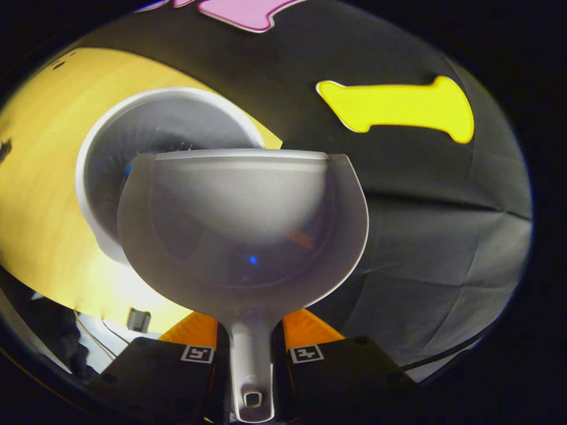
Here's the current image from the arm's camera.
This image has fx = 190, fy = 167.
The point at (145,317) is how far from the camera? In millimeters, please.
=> Depth: 261 mm.
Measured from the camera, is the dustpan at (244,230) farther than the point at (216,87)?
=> no
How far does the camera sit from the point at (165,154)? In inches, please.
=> Approximately 5.6 in.
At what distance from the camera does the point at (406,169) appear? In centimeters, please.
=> It's 35.9 cm away.
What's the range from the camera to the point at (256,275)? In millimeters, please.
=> 151 mm.
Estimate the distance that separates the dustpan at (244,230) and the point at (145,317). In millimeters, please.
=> My estimate is 360 mm.
